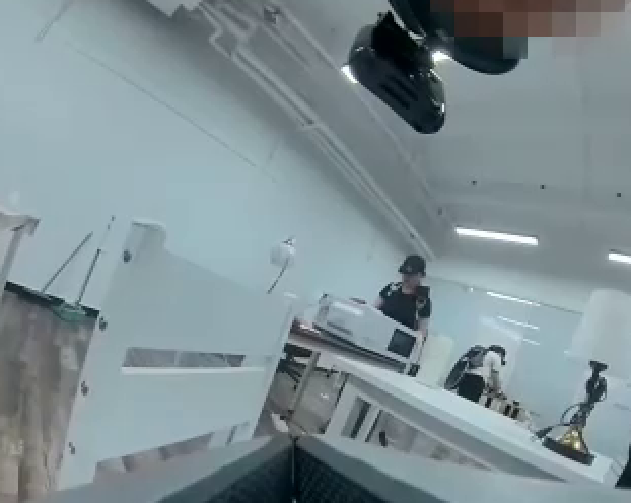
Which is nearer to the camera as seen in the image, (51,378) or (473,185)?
(51,378)

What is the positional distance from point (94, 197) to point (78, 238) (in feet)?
1.263

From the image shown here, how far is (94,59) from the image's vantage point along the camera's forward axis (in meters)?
2.046

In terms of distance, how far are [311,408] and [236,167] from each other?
8.487 ft

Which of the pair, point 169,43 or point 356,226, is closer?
point 169,43

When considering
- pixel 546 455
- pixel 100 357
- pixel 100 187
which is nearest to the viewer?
pixel 100 357

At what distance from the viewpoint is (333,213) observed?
171.68 inches

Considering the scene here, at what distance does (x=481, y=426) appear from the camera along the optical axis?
538 millimetres

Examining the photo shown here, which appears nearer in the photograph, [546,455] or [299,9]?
[546,455]

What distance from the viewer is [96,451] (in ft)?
0.697

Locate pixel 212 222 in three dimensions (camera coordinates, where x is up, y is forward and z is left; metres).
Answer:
(0.326, 3.129, 1.092)

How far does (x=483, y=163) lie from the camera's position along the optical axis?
4081 millimetres

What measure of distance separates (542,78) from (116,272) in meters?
3.647

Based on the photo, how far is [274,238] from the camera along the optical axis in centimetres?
371.8

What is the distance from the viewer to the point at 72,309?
2.043 meters

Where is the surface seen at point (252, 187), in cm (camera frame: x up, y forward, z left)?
(73.5, 340.5, 70.7)

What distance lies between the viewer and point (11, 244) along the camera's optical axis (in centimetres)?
127.6

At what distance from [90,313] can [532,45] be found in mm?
4651

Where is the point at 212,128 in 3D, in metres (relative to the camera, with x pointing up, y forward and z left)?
(1.280, 2.955, 1.043)

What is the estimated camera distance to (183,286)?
0.285 metres

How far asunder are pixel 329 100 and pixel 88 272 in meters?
3.354

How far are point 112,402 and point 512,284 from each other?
5.634 m

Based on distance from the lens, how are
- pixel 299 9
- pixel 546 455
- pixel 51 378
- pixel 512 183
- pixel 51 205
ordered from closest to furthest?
1. pixel 546 455
2. pixel 51 378
3. pixel 51 205
4. pixel 299 9
5. pixel 512 183
